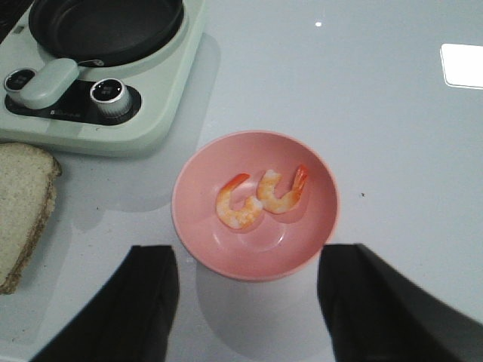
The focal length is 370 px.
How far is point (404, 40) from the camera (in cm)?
47.2
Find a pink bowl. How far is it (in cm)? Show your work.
Location: (269, 250)
Edges: (172, 205), (337, 205)
Apparent size = 337 - 172 = 165 px
Actual size ≈ 13.3 cm
Distance from the camera = focal length · actual size / apparent size = 370 · 13.3 / 165 = 29.8 cm
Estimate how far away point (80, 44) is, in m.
0.41
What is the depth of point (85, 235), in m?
0.35
